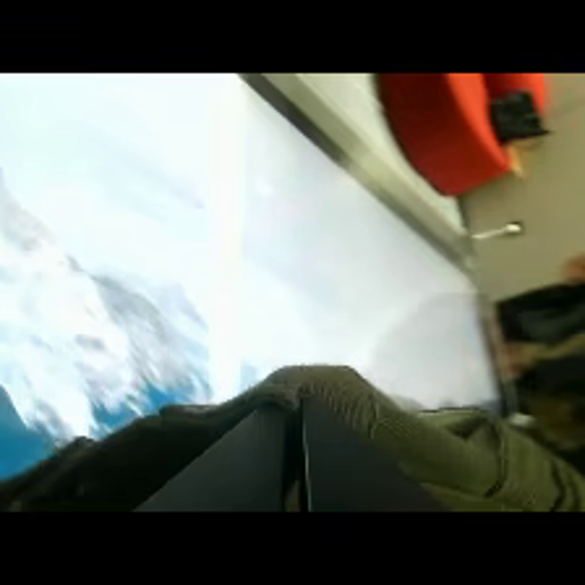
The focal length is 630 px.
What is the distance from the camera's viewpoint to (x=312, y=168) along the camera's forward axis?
84.3cm

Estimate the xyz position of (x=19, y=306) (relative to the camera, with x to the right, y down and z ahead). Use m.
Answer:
(-0.181, 0.003, 0.445)

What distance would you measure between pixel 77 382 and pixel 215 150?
0.33m

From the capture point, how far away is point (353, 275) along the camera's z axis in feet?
2.72

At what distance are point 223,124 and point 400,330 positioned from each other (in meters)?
0.38

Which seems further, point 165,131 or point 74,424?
point 165,131

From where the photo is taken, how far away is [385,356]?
81.8 cm

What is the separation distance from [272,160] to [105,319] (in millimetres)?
358

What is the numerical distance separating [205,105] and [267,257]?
185mm

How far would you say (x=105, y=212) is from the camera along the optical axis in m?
0.54

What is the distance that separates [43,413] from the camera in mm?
431

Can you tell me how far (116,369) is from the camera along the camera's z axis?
49.0 centimetres

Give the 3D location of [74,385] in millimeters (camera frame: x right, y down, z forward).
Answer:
(-146, 60, 457)

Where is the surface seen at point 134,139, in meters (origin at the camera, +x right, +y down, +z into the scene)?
(-0.133, -0.156, 0.596)

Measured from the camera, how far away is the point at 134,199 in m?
0.57

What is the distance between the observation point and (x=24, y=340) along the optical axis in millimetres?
439

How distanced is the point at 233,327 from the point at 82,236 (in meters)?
0.17

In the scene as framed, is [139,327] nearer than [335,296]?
Yes

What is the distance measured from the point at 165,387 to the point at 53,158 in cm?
21.1

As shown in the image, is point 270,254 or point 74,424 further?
point 270,254

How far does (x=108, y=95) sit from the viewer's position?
23.21 inches
